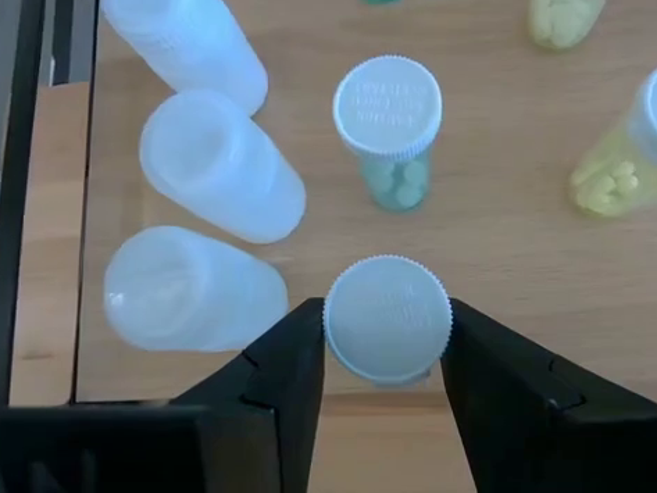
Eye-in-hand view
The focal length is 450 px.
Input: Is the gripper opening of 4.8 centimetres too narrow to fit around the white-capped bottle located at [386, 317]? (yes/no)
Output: no
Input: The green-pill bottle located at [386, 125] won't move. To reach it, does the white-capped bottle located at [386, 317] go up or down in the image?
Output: up
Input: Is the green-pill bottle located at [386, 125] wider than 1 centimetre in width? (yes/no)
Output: yes
